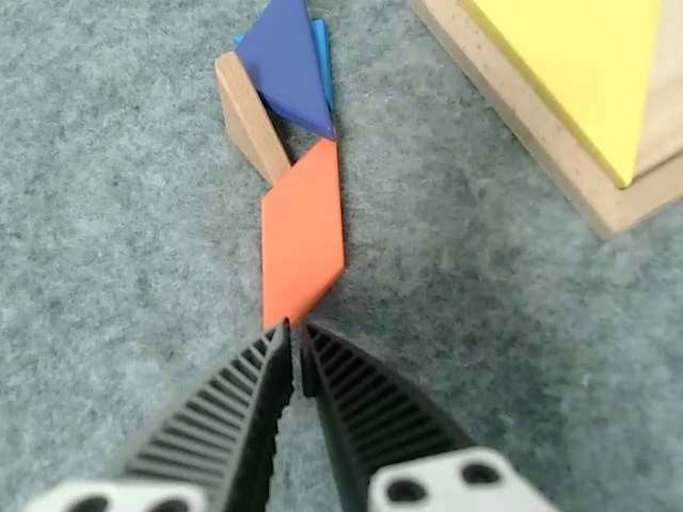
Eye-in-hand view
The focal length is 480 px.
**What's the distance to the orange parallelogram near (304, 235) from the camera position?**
I'd say 0.140 m.

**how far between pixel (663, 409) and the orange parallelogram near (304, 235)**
I'd say 0.105 m.

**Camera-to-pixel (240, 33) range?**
Pixel (240, 33) sits about 0.172 m away.

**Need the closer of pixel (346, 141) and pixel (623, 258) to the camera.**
Pixel (623, 258) is closer.

